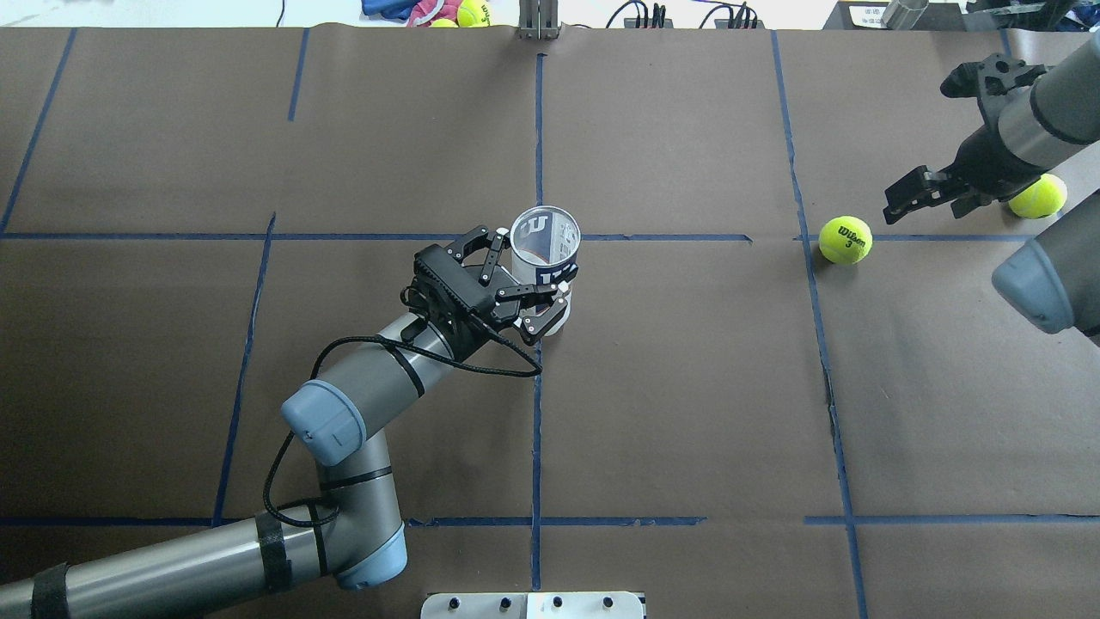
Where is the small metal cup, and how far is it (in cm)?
(897, 11), 107.4 cm
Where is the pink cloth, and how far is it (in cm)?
(420, 10), 116.7 cm
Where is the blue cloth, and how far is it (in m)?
(400, 9), 1.173 m
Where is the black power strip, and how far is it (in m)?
(632, 15), 1.143 m
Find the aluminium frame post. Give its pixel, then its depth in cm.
(538, 19), 99.1 cm
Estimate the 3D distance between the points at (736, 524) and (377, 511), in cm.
44.1
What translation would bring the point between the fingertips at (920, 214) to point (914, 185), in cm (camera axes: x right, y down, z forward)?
-6.3, -1.8, -9.2
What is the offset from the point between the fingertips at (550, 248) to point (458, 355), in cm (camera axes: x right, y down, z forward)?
-9.0, 11.6, -9.7
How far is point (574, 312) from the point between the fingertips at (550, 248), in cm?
18.4
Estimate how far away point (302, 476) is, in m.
0.769
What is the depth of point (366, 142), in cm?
95.1
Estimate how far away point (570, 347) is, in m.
0.836
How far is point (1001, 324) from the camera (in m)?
0.855
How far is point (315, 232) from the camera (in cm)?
89.3
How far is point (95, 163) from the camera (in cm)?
93.3
